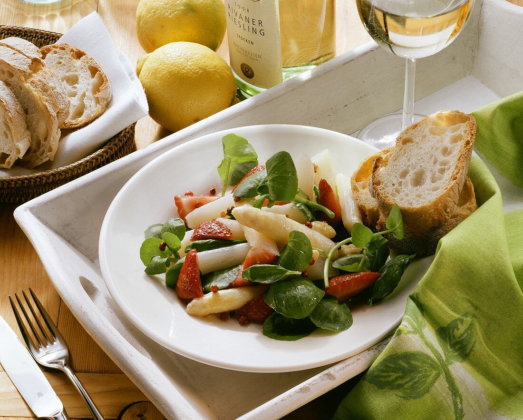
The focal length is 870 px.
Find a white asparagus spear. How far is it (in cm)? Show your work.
Pixel: (279, 227)
Edges: (232, 211), (336, 251)
Apparent size = √((336 − 232)² + (251 − 211)²) = 111 px
Physical size ≈ 8.5 cm
Distance from the camera = focal length × physical size / apparent size = 870 × 8.5 / 111 = 66.6 cm
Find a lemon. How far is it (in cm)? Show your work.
Pixel: (184, 83)
Edges: (140, 79), (235, 85)
Apparent size = √((235 − 140)² + (85 − 79)²) = 95 px
Physical size ≈ 9.3 cm
Distance from the camera = focal length × physical size / apparent size = 870 × 9.3 / 95 = 85.2 cm
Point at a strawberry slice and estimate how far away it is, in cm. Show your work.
Pixel: (350, 284)
Edges: (325, 292), (379, 274)
Apparent size = √((379 − 325)² + (292 − 274)²) = 57 px
Physical size ≈ 4.2 cm
Distance from the camera = focal length × physical size / apparent size = 870 × 4.2 / 57 = 64.1 cm
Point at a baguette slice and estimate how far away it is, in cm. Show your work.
Pixel: (425, 169)
Edges: (384, 219), (460, 113)
Apparent size = √((460 − 384)² + (219 − 113)²) = 130 px
Physical size ≈ 10.3 cm
Distance from the camera = focal length × physical size / apparent size = 870 × 10.3 / 130 = 68.9 cm
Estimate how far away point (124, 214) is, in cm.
72.6
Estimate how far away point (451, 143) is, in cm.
68.9
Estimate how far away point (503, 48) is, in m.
0.880
